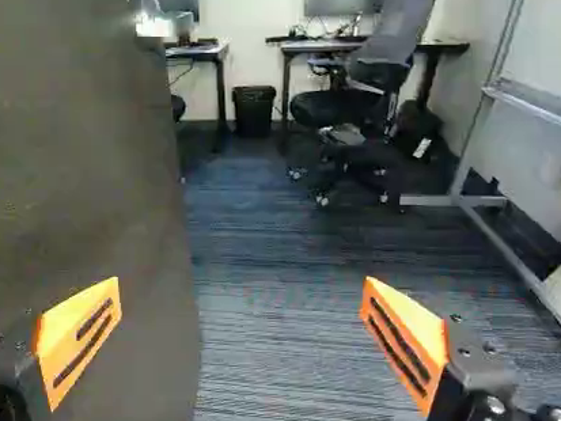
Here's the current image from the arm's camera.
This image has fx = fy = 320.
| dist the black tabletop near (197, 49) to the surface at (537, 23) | 1936 millimeters |
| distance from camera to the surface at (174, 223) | 723 millimeters |
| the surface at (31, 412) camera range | 100 millimeters |
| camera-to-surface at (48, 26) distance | 279 millimeters |
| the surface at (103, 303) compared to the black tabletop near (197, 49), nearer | the surface at (103, 303) |
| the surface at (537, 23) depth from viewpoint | 1339 millimeters |
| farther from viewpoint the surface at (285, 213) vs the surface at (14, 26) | the surface at (285, 213) |
